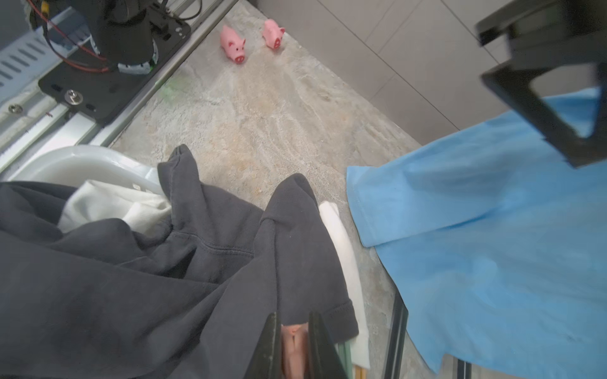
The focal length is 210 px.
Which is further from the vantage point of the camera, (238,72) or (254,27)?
(254,27)

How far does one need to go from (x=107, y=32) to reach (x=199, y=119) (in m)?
0.122

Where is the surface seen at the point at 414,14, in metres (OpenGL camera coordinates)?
(0.225, 0.324, -0.396)

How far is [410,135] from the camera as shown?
1.913ft

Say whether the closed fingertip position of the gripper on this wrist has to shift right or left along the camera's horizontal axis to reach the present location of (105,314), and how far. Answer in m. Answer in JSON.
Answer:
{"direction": "left", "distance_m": 0.104}

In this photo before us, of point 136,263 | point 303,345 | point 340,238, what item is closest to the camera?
point 303,345

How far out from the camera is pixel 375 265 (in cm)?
38.1

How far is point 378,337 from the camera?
34.5cm

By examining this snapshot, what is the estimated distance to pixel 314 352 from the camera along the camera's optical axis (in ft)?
0.228

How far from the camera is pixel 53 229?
122mm

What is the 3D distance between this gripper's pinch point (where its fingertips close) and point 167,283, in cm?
9.9

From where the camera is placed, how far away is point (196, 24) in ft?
1.179

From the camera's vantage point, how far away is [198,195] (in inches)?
6.83

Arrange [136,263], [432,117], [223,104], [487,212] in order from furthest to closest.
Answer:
[432,117]
[223,104]
[487,212]
[136,263]

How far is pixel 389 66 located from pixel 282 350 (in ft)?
1.857

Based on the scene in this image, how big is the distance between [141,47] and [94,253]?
256 mm

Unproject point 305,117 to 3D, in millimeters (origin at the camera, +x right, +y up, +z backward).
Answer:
(21, 148, -407)

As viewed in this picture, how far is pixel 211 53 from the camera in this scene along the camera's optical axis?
0.361 m

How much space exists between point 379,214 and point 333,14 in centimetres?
40.1

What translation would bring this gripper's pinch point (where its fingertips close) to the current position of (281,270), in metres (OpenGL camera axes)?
(-0.011, -0.003, -0.081)

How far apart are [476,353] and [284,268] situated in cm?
38.0

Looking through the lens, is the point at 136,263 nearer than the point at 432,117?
Yes

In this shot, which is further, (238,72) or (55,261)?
(238,72)

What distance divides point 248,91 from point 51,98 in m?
0.242

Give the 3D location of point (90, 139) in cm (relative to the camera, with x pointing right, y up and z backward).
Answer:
(-24.6, 7.0, -25.7)

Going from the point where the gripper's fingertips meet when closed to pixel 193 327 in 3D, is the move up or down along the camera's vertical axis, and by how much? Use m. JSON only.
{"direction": "down", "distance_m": 0.035}

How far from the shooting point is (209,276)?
0.175 m
